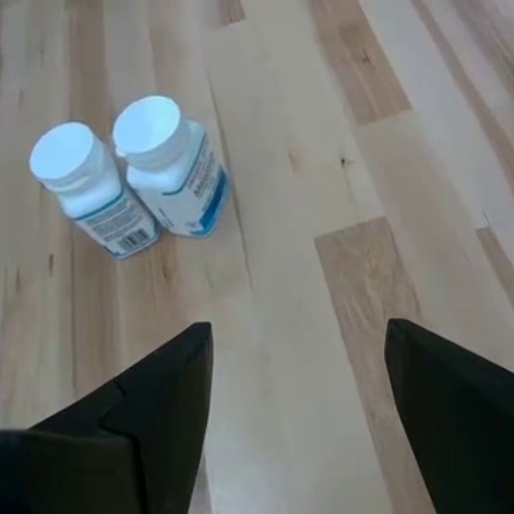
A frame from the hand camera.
pre-approach gripper alignment for the white bottle at <72, 163> (m; count right and up as positive) ... -0.109, 0.021
forward gripper travel left to the white bottle at <72, 163> (m) ... 0.152
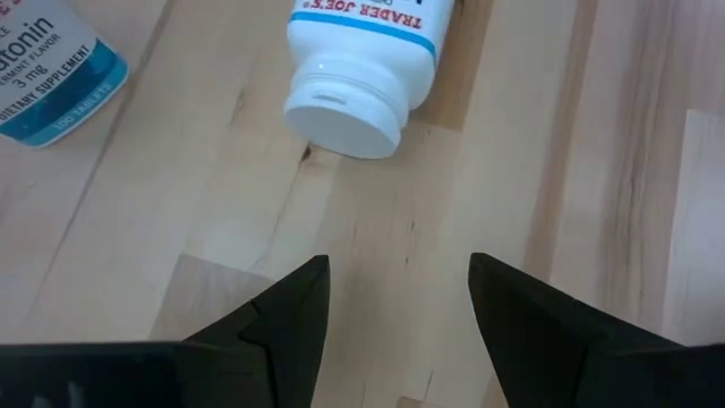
pre-approach gripper alignment for the small pale bluish bottle at <64, 71> (m; positive means right and up) ... -0.111, 0.057
forward gripper travel left to the small pale bluish bottle at <64, 71> (m) ... 0.032
